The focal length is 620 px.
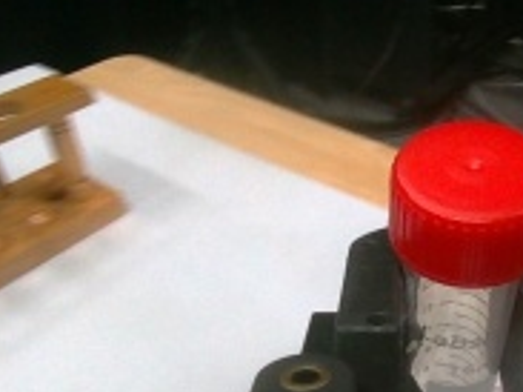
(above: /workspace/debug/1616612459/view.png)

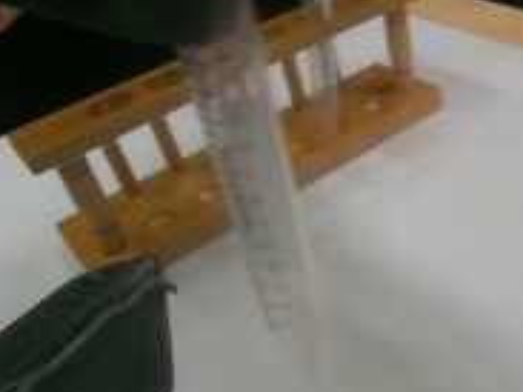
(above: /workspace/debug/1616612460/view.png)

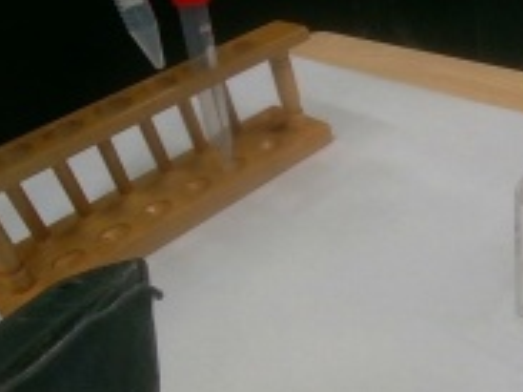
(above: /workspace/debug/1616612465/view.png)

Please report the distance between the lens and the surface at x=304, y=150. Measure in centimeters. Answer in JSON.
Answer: {"result_cm": 45.0}
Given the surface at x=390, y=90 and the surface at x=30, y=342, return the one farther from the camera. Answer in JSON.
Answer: {"result": "surface at x=390, y=90"}
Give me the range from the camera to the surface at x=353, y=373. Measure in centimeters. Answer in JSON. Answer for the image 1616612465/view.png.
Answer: {"result_cm": 27.7}
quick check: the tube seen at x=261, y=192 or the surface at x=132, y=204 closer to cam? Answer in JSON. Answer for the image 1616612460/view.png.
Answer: {"result": "tube seen at x=261, y=192"}
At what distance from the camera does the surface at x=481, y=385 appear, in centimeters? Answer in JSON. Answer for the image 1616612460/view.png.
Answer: {"result_cm": 23.0}
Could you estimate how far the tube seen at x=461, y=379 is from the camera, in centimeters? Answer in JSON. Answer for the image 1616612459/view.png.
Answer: {"result_cm": 8.5}
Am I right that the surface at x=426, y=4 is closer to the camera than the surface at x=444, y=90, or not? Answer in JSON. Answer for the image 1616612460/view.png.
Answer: {"result": false}
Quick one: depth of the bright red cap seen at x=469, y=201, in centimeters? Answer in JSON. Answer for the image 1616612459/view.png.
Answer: {"result_cm": 6.8}
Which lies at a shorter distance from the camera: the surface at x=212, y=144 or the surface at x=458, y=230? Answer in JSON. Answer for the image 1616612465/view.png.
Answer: {"result": "surface at x=458, y=230"}
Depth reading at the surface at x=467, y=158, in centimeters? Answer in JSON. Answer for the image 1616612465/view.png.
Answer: {"result_cm": 39.8}
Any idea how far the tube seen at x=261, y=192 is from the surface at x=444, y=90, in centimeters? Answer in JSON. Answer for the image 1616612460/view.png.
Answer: {"result_cm": 32.4}
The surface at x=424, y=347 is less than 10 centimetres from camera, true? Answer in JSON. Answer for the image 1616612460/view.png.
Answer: {"result": false}
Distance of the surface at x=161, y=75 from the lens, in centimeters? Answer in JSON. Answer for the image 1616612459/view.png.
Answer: {"result_cm": 64.5}
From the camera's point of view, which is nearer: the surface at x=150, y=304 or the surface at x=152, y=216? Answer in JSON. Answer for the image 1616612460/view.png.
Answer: {"result": "surface at x=150, y=304"}
